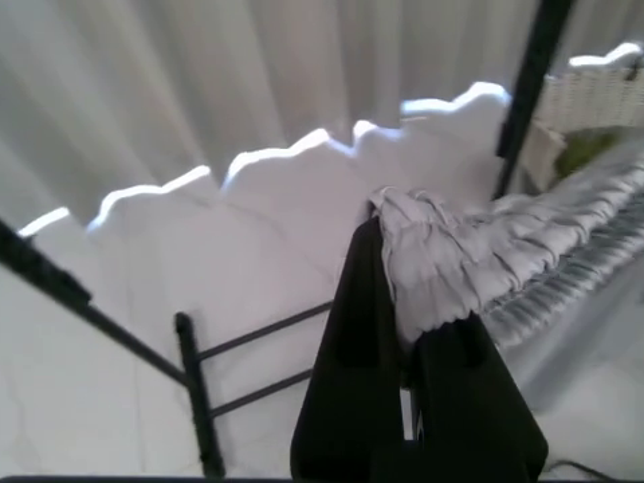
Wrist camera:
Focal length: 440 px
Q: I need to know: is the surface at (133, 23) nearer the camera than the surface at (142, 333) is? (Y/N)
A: Y.
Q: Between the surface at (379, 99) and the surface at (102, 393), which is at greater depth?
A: The surface at (379, 99).
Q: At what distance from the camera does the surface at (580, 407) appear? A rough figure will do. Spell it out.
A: Eight hundred ninety-four millimetres.
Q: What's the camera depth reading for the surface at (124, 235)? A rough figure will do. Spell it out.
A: One thousand three hundred sixteen millimetres.
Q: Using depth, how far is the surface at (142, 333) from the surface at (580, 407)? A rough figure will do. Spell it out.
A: One thousand forty-four millimetres.
